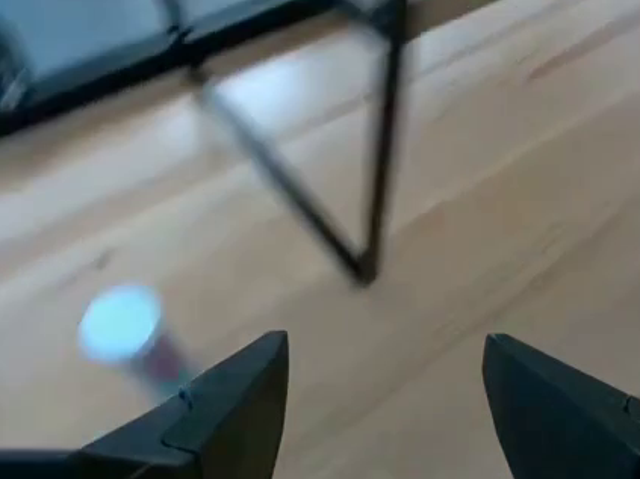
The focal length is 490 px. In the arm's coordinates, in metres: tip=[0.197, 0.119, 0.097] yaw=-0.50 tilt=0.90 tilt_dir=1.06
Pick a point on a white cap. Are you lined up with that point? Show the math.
White cap: pixel (121, 322)
Spot straight below the gripper: (372, 458)
Gap right in the picture: about -0.088 m
Gap up in the picture: about 0.032 m
Picture right, in the arm's axes = (cos(yaw), sin(yaw)) = (cos(-0.50), sin(-0.50)) = (0.878, -0.479)
Picture up, in the arm's axes = (-sin(yaw), cos(yaw)) = (0.479, 0.878)
Move = gap right * picture right + gap up * picture up = -0.088 * (0.878, -0.479) + 0.032 * (0.479, 0.878) = (-0.062, 0.070) m
Goal = tip + move = (0.197, 0.119) + (-0.062, 0.070) = (0.135, 0.189) m
Distance to move = sqrt((-0.062)^2 + 0.070^2) = 0.094 m
Lined up (within 0.02 m)? 0.094 >= 0.02, so no
